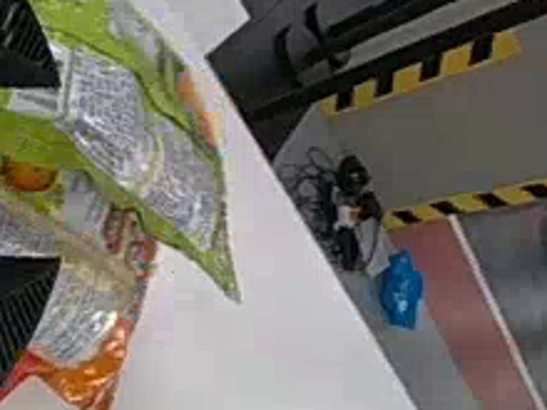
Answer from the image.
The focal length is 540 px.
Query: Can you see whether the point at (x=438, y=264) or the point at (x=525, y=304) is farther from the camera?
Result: The point at (x=525, y=304) is farther.
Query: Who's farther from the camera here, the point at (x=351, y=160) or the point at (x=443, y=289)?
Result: The point at (x=443, y=289) is farther.
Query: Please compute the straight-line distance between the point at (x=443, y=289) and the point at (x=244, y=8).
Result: Around 1.91 meters, point to point.
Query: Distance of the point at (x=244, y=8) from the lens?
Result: It's about 2.03 meters away.
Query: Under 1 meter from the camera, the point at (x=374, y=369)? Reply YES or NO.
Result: YES
